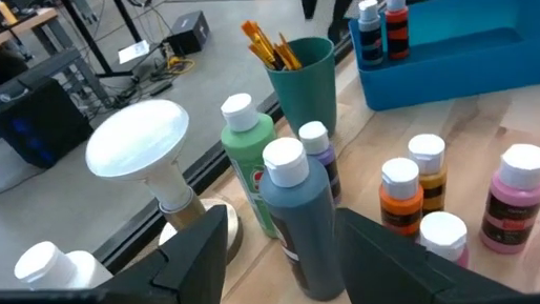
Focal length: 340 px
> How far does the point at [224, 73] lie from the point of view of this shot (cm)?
Maybe 269.0 cm.
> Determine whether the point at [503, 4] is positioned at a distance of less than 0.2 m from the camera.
No
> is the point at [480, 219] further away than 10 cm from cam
Yes
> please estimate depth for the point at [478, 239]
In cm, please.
Roughly 31.4 cm from the viewpoint.
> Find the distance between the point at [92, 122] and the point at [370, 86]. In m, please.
Close to 2.656 m.
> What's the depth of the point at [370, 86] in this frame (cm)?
Somewhere near 46.3 cm.
